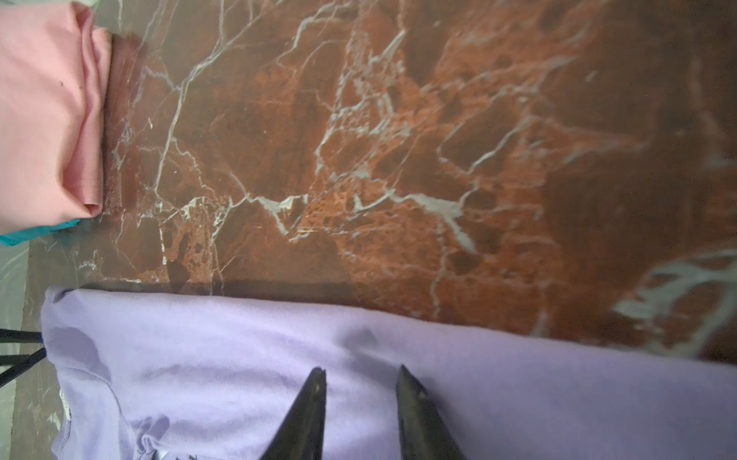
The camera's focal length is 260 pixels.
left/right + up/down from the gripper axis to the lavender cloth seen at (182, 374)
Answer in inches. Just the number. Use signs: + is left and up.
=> [+4.4, -2.6]
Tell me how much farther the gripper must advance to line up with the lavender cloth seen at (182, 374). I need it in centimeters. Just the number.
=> 5.1
